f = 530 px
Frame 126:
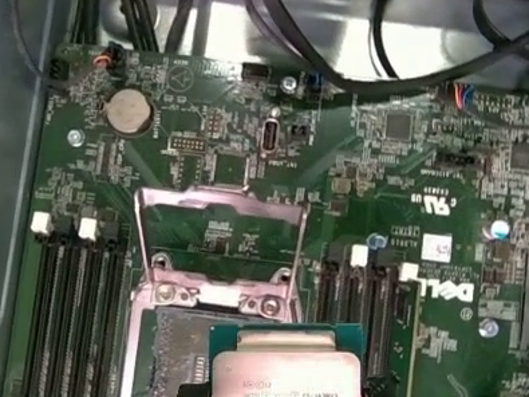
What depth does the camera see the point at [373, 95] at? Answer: 24.5 cm.
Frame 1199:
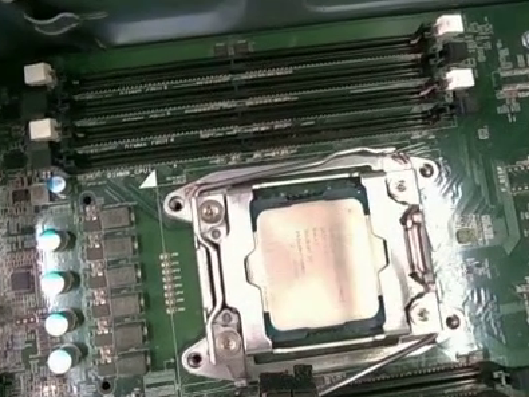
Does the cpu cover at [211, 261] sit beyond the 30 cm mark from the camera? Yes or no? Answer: No.
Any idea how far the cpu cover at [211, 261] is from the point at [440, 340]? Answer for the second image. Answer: 8.7 cm.
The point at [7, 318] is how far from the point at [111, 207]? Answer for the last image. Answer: 5.4 cm.
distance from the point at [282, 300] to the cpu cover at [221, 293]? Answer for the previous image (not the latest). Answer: 2.6 cm.
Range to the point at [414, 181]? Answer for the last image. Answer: 19.5 cm.
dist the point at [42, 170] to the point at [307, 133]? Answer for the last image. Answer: 9.9 cm.
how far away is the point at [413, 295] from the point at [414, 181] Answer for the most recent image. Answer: 4.1 cm.
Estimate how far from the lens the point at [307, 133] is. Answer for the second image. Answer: 19.7 cm.
